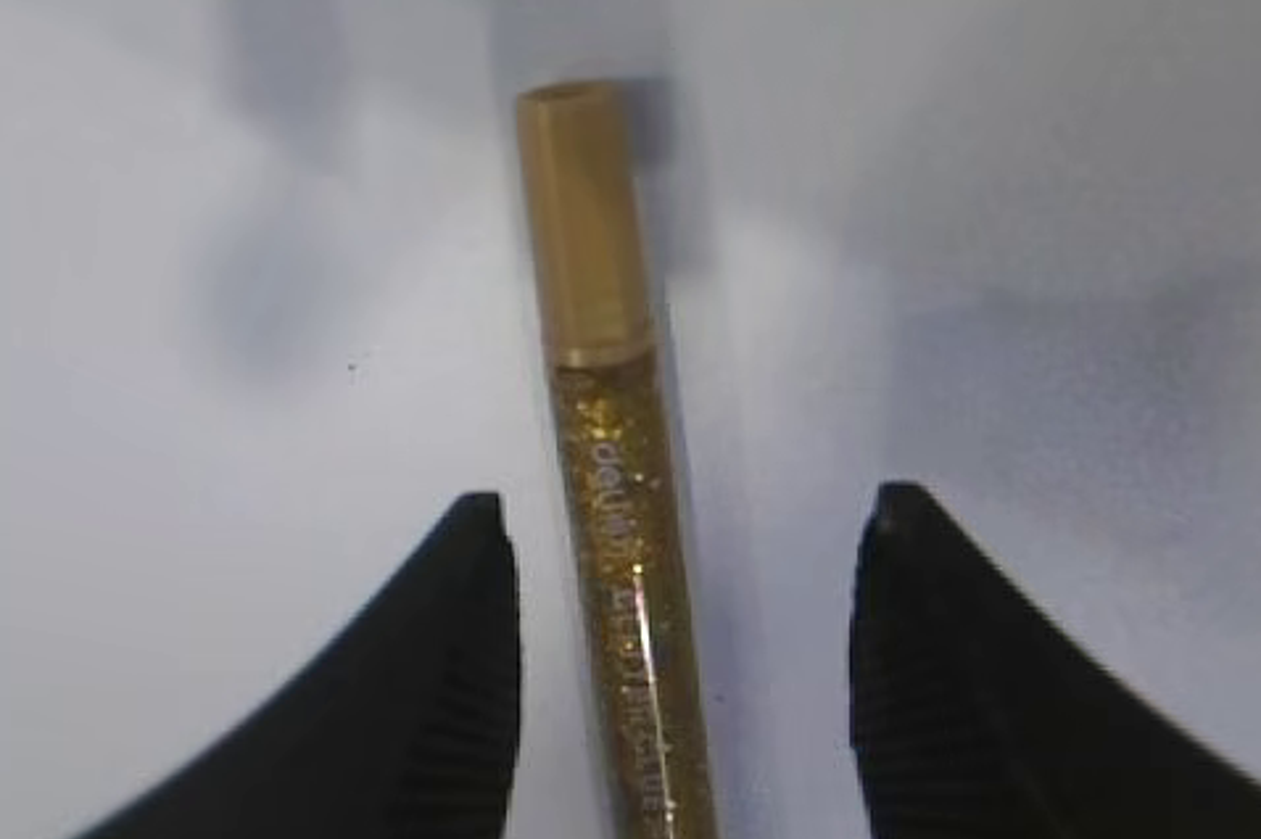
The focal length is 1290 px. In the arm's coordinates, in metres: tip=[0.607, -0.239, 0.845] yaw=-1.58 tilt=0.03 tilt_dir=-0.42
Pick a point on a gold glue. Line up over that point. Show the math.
Gold glue: pixel (621, 544)
Spot straight below the gripper: (669, 334)
Gap right in the image: about -0.007 m
Gap up in the image: about -0.025 m
Image right, in the arm's axes = (cos(yaw), sin(yaw)) = (cos(-1.58), sin(-1.58)) = (-0.009, -1.000)
Image up, in the arm's axes = (-sin(yaw), cos(yaw)) = (1.000, -0.009)
Move = gap right * image right + gap up * image up = -0.007 * (-0.009, -1.000) + (-0.025) * (1.000, -0.009) = (-0.025, 0.007) m
New position = tip + move = (0.607, -0.239) + (-0.025, 0.007) = (0.582, -0.232) m
Distance to move = sqrt((-0.025)^2 + 0.007^2) = 0.026 m
Lined up before the move (within 0.02 m)? 0.026 >= 0.02, so no
